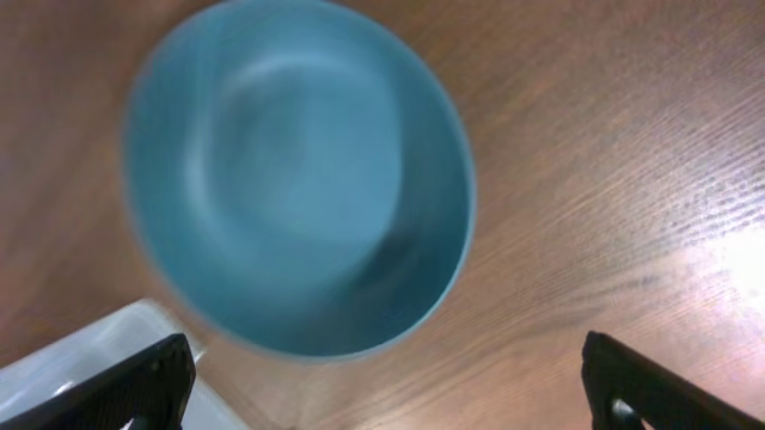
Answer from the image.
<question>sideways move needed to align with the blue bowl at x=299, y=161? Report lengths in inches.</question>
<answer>2.1 inches left.</answer>
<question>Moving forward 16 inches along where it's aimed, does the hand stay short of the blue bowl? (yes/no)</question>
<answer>No.</answer>
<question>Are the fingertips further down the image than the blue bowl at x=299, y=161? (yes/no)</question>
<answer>Yes.</answer>
